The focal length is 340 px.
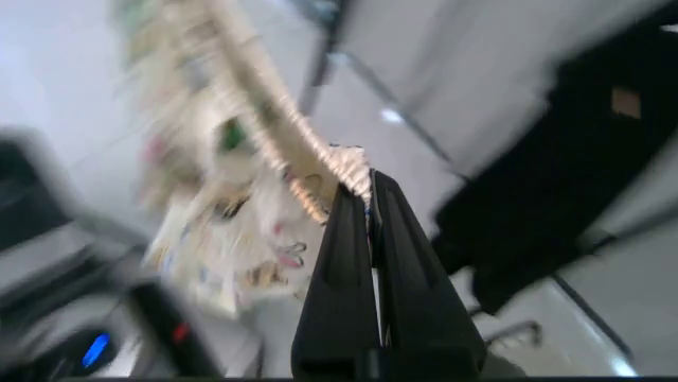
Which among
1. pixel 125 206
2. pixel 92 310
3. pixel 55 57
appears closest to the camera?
pixel 92 310

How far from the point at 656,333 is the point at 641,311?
85 millimetres

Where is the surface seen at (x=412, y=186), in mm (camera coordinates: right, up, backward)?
(326, 22, -1484)

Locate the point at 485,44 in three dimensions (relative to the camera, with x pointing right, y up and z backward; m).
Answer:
(0.580, 0.573, -1.329)

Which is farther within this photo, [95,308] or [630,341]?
[630,341]

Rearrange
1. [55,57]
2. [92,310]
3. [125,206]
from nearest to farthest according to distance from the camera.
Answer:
[92,310], [125,206], [55,57]

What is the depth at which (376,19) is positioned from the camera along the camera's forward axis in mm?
1643

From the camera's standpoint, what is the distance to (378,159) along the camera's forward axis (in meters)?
1.516

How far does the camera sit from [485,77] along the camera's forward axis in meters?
1.375

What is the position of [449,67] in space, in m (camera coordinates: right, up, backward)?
(0.484, 0.532, -1.470)

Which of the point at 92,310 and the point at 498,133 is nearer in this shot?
the point at 92,310

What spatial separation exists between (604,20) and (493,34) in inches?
13.93

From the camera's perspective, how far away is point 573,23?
3.559 feet

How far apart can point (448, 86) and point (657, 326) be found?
1.181m

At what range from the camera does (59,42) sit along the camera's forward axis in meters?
1.291

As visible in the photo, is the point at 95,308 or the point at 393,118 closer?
the point at 95,308

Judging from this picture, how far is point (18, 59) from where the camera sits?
1.191m

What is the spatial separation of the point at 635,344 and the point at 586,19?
1186mm

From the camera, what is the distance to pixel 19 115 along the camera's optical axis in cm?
108.5

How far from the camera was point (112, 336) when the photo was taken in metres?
0.654

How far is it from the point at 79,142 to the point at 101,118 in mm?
122

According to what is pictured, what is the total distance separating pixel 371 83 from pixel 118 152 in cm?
118.8

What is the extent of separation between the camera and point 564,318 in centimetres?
134.0
